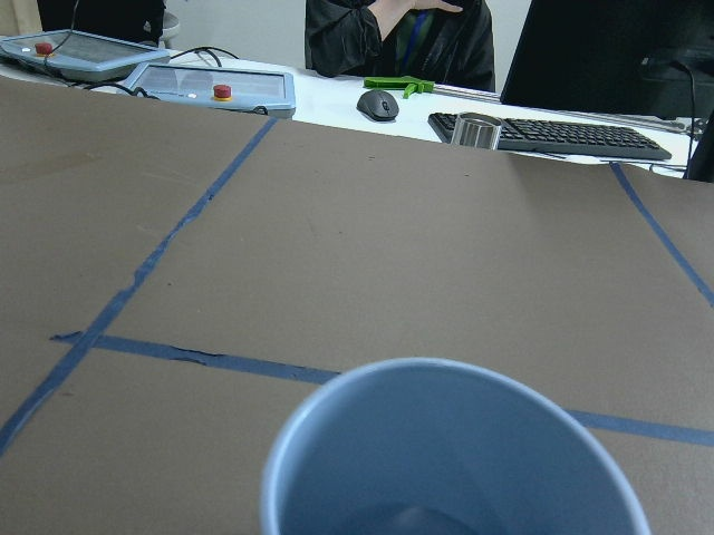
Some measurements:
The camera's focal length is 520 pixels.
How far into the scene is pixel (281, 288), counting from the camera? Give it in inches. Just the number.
13.3

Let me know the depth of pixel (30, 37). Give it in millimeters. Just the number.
1049

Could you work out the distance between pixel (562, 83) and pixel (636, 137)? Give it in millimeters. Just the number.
477

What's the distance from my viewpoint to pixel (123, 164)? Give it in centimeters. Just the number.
46.3

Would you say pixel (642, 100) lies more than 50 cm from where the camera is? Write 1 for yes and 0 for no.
1

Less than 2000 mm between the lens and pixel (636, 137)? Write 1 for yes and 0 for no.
1

